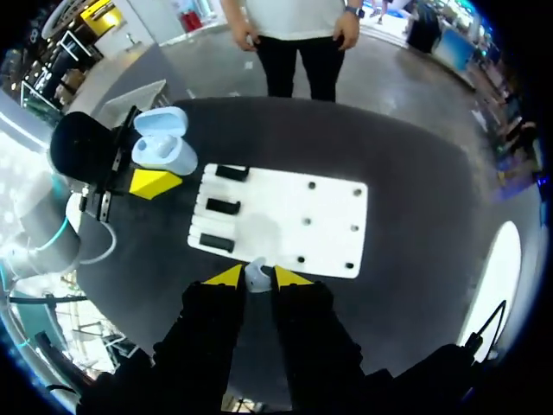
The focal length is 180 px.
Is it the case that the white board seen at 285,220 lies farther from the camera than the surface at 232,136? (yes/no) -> No
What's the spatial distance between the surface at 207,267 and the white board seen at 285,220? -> 158 millimetres
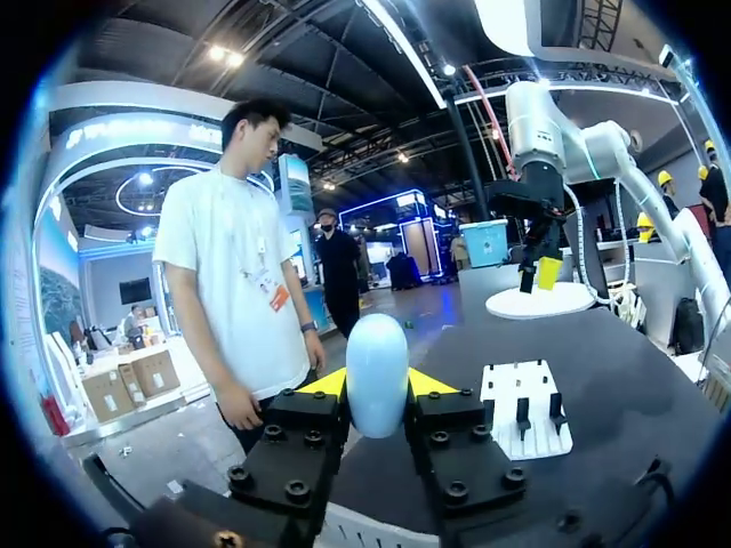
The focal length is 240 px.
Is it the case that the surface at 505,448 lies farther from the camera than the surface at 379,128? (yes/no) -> No
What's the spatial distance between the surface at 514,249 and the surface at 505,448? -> 1467 millimetres
